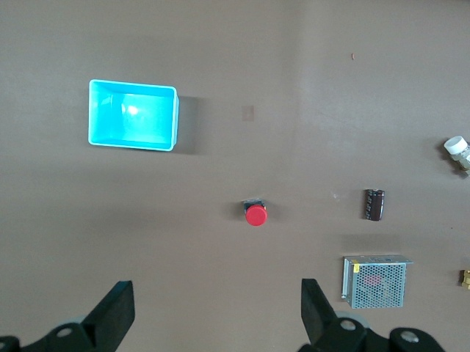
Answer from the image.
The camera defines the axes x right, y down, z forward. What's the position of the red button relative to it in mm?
[36, 64, 515]
